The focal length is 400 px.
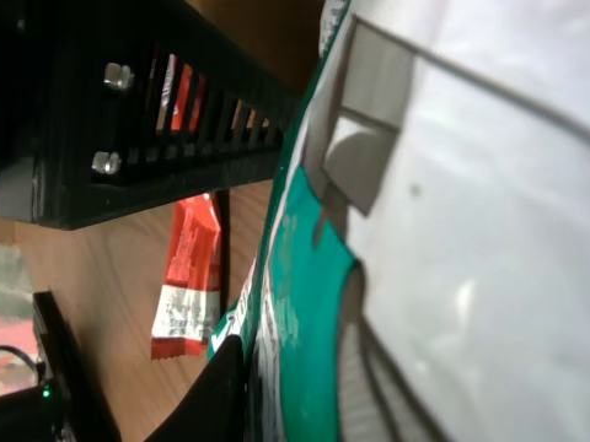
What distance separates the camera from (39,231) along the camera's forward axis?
56.7 centimetres

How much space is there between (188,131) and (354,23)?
0.153 feet

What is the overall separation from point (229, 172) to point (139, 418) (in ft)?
0.833

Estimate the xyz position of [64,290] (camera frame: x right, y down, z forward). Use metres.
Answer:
(-0.271, 0.082, 0.453)

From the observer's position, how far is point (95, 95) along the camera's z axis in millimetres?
79

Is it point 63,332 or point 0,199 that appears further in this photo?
point 63,332

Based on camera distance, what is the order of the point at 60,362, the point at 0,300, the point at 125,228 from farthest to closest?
the point at 0,300, the point at 60,362, the point at 125,228

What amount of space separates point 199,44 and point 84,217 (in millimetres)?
47

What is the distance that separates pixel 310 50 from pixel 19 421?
1.362ft

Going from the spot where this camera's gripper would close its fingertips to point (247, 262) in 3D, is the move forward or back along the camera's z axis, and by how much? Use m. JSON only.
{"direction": "forward", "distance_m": 0.075}

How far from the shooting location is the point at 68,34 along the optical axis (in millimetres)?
70

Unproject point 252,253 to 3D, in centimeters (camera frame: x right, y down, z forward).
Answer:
(-1.8, 1.4, 16.7)

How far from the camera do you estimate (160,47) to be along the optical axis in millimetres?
82

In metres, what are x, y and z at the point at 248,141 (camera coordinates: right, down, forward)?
(-0.013, -0.022, 0.109)

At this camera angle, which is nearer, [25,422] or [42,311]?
[25,422]

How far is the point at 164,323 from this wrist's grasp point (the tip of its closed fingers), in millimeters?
101

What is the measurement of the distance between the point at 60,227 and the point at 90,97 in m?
0.030

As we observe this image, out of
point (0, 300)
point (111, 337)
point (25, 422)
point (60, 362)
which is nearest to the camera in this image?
point (111, 337)

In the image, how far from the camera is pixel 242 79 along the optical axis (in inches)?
3.76

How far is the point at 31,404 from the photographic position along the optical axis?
36.0 cm

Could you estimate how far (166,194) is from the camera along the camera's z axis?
0.326 feet

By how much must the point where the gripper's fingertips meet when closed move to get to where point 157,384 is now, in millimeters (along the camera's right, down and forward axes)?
(-84, 72, 159)

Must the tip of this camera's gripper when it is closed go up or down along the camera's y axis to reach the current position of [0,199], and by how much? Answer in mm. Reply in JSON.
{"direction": "up", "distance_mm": 39}

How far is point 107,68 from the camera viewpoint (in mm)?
80

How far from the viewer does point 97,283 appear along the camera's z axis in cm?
34.7

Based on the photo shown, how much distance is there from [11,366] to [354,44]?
1125 millimetres
